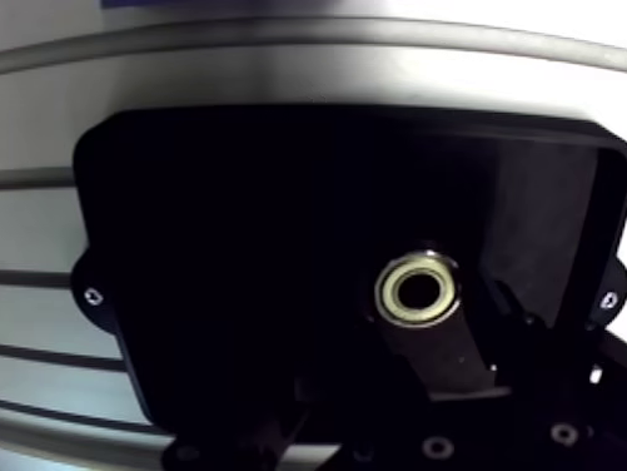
Q: Which one is more distant from the lens: the spot at (x=107, y=385) or the spot at (x=427, y=40)? Format: JSON
A: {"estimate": "spot at (x=107, y=385)"}
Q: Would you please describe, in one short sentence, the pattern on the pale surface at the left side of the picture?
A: It has several dark, roughly horizontal stripes.
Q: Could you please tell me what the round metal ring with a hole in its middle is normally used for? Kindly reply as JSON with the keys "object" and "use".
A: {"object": "bearing", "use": "supporting a rotating shaft and reducing friction"}
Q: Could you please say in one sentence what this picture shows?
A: A black tray-like container sits on a pale, striped surface, with a shiny ring-shaped bearing near its middle and dark gripper parts along the bottom edge.
Q: Who is nearer to the camera, the bearing near (x=418, y=288) or the spot at (x=566, y=441)? Format: JSON
A: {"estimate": "spot at (x=566, y=441)"}
Q: Need depth of the spot at (x=278, y=21) from the camera. Answer in inches. Format: JSON
A: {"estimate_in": 5.8}
